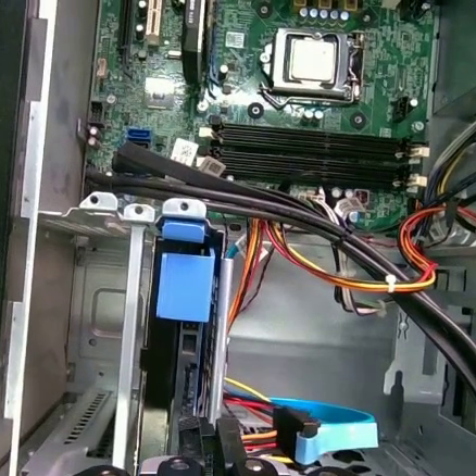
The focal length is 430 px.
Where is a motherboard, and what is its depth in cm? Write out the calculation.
Position in the image: (299, 95)
Edge pixels: (93, 90), (427, 117)
Size in pixels = sqrt((427 - 93)^2 + (117 - 90)^2) = 335 px
True size: about 24.4 cm
Depth = focal length * true size / size in pixels = 430 * 24.4 / 335 = 31.3 cm
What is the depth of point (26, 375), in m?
0.223
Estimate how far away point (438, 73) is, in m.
0.318
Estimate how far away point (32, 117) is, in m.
0.161
